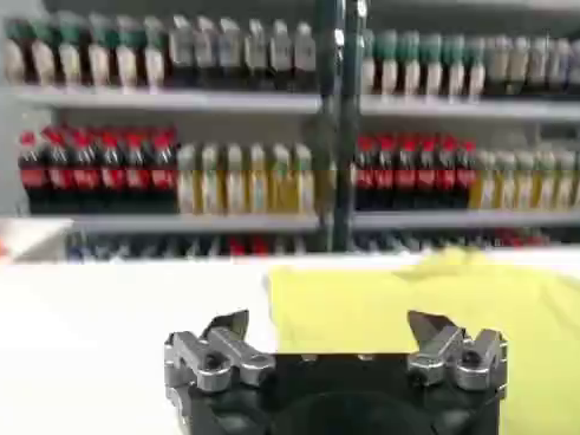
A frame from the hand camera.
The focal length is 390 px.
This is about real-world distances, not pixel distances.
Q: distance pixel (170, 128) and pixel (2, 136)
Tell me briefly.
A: Around 2.0 feet, point to point.
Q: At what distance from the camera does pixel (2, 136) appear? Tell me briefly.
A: I'd say 4.6 feet.
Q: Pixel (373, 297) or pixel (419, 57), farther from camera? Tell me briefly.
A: Pixel (419, 57) is the farther one.
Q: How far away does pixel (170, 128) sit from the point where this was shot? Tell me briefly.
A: Somewhere near 4.4 feet.
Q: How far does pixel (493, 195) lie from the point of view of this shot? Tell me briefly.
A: I'd say 4.2 feet.
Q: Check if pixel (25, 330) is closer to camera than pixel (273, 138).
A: yes
